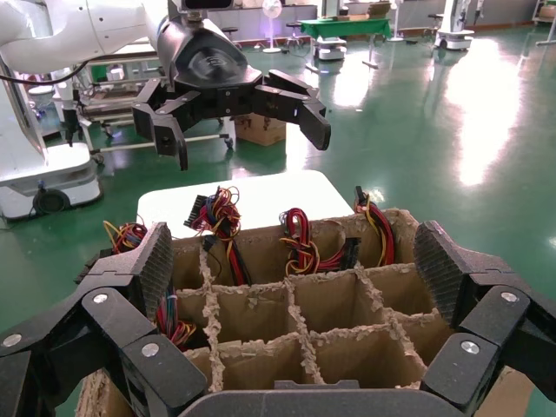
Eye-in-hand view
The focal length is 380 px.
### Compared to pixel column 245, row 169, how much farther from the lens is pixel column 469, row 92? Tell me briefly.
1.60 metres behind.

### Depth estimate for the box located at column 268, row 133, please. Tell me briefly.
Close to 3.41 metres.

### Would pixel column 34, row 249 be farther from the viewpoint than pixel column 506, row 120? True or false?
False

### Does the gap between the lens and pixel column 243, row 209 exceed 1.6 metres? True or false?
False

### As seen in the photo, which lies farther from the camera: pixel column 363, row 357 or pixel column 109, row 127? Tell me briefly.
It would be pixel column 109, row 127.

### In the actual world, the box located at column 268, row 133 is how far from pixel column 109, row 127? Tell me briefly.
Around 1.72 metres, point to point.

